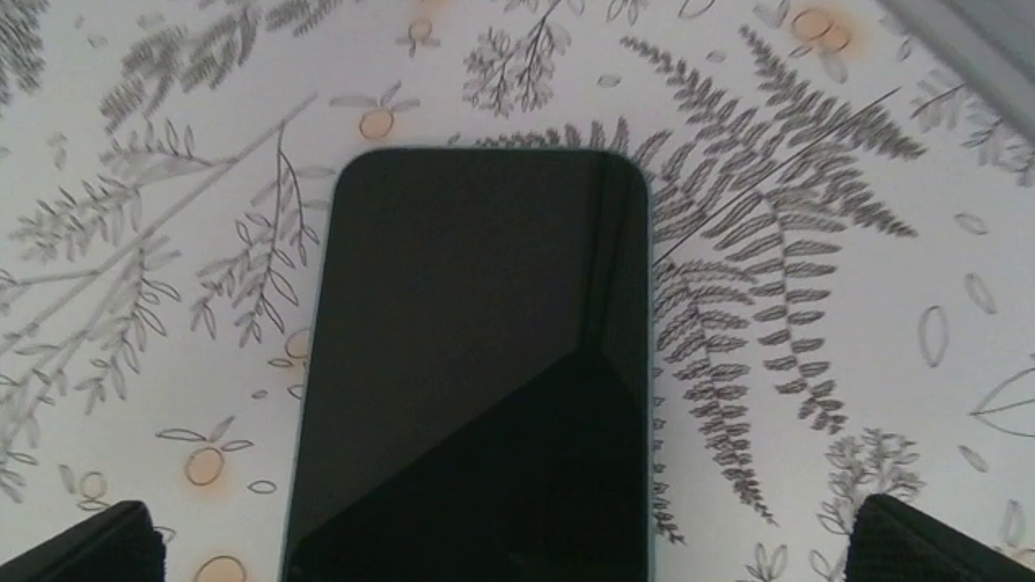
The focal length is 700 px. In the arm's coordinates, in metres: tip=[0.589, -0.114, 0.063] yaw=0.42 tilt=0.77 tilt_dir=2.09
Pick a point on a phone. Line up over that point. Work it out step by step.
Phone: at (466, 574)
Going straight down, the gripper lands at: (535, 540)
Gap right in the image ~ -0.014 m
Gap up in the image ~ -0.006 m
Image right, in the arm's axes = (cos(yaw), sin(yaw)) = (cos(0.42), sin(0.42)) = (0.913, 0.408)
Image up, in the arm's axes = (-sin(yaw), cos(yaw)) = (-0.408, 0.913)
Move = gap right * image right + gap up * image up = -0.014 * (0.913, 0.408) + (-0.006) * (-0.408, 0.913) = (-0.010, -0.011) m
Target = tip + move = (0.589, -0.114) + (-0.010, -0.011) = (0.579, -0.125) m
Length of the move = sqrt((-0.010)**2 + (-0.011)**2) = 0.015 m
Lined up before the move (within 0.02 m)? 0.015 < 0.02, so yes
